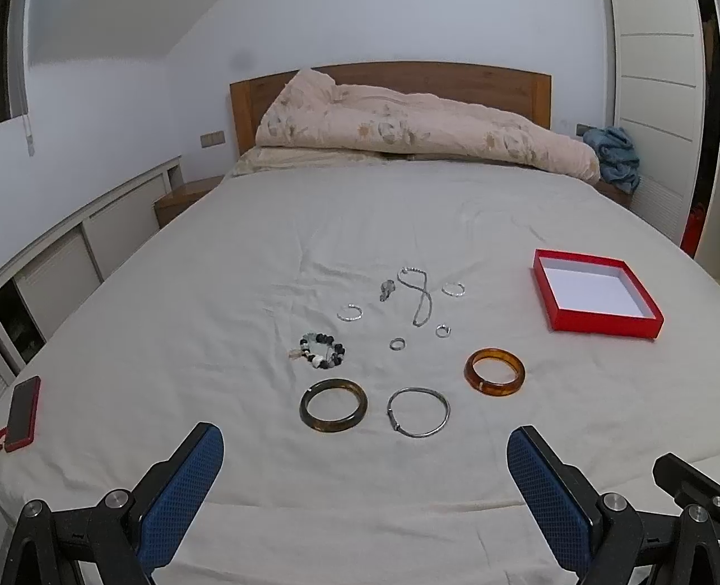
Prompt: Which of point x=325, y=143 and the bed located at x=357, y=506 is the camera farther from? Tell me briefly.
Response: Looks like point x=325, y=143.

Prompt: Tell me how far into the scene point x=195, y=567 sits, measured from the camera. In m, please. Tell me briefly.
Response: About 0.203 m.

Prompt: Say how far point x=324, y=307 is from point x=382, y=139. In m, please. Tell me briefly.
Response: About 1.160 m, straight-line.

